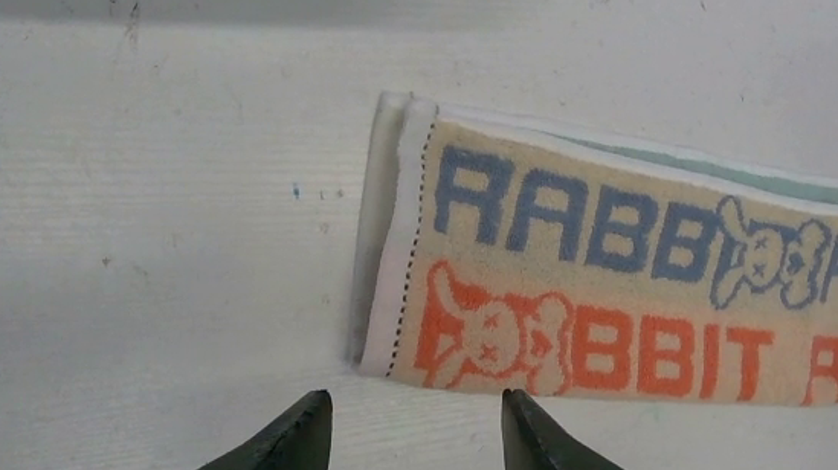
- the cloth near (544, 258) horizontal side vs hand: Right.
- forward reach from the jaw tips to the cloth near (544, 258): 0.126 meters.
